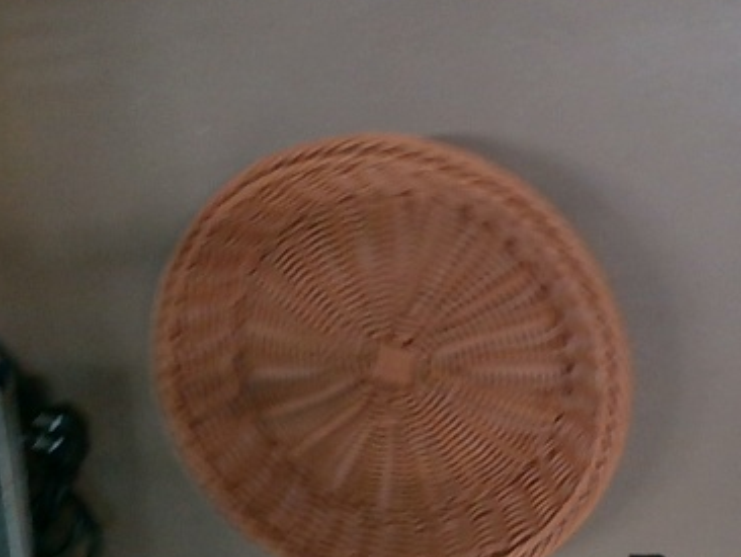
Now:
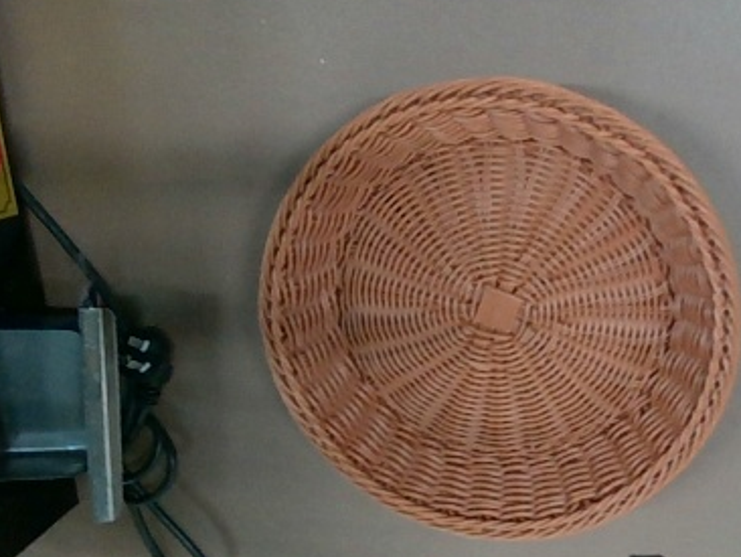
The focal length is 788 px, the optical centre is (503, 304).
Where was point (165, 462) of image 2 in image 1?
[87, 539]
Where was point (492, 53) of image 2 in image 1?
[365, 110]
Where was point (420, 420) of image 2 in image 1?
[329, 482]
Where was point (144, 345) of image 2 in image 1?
[54, 423]
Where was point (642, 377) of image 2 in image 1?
[547, 423]
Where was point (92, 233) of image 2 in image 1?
[0, 315]
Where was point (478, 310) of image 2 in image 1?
[375, 366]
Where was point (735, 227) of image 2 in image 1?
[624, 264]
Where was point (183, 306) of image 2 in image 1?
[93, 381]
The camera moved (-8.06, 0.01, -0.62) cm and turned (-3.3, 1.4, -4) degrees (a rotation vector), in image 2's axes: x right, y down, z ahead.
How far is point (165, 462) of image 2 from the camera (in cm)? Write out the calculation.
Same point in image 1: (87, 539)
Lens distortion: small
Corrected for the turn = (87, 539) rotated by (3.3, -1.4, 4) degrees = (54, 463)
Parallax in x = 54 − 165 = -111 px
Pixels from centre = 54 − 503 = -449 px
Depth = (focal length × move right − pixels from centre × move ahead) ÷ parallax = (788 × (-8.06) − (-449) × (-0.62)) ÷ (-111) = (-6351.28 − 278.38) ÷ (-111) = -6629.66 ÷ (-111) = 59.7 cm
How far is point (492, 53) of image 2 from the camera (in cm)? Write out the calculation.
Same point in image 1: (365, 110)
Lens distortion: small
Corrected for the turn = (365, 110) rotated by (3.3, -1.4, 4) degrees = (358, 50)
Parallax in x = 358 − 492 = -134 px
Pixels from centre = 358 − 503 = -145 px
Depth = (focal length × move right − pixels from centre × move ahead) ÷ parallax = (788 × (-8.06) − (-145) × (-0.62)) ÷ (-134) = (-6351.28 − 89.9) ÷ (-134) = -6441.18 ÷ (-134) = 48.1 cm
